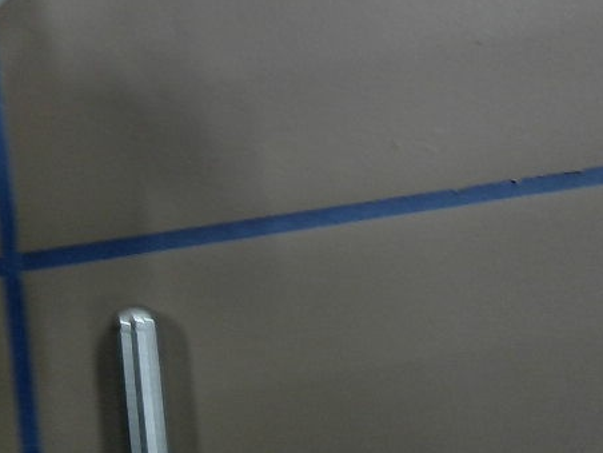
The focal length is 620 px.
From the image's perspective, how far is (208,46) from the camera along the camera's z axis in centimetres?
32.8

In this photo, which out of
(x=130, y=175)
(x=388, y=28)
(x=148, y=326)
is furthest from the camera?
(x=388, y=28)

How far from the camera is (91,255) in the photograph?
311 mm

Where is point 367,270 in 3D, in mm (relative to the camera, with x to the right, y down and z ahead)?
(34, 23, 324)

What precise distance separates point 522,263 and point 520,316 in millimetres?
27

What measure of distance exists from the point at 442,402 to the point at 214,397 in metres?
0.118

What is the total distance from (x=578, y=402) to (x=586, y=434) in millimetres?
17

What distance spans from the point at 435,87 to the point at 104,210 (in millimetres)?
185

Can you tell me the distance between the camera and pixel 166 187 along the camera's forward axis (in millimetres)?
319

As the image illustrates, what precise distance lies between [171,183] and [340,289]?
0.339 feet

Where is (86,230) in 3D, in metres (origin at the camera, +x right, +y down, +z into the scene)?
(-0.110, 0.002, 0.312)

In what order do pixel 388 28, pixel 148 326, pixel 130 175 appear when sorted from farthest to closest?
pixel 388 28 → pixel 130 175 → pixel 148 326

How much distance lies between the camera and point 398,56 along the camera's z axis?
0.338m

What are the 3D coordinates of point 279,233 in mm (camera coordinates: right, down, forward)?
(-11, 4, 322)

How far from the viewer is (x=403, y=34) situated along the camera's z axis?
339 millimetres

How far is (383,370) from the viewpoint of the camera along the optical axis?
1.050 feet

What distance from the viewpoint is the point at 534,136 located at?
34.0cm

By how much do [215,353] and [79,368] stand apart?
69 millimetres

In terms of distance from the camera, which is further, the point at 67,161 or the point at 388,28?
the point at 388,28

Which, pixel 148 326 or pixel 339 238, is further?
pixel 339 238

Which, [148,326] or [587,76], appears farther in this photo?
[587,76]

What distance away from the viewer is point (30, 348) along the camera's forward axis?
0.303 meters

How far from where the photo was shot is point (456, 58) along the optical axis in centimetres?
34.1
